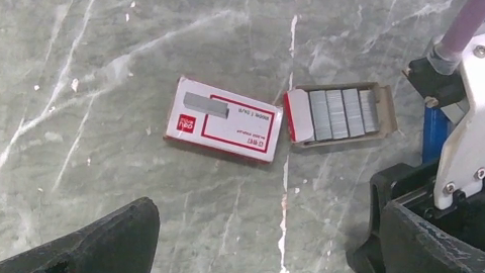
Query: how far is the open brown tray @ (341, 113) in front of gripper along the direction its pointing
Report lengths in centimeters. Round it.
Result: 14 cm.
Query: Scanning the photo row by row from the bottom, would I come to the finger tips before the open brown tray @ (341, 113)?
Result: Yes.
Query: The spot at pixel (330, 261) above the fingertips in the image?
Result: No.
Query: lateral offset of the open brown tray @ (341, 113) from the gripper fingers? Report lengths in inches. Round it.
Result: Right 2 in.
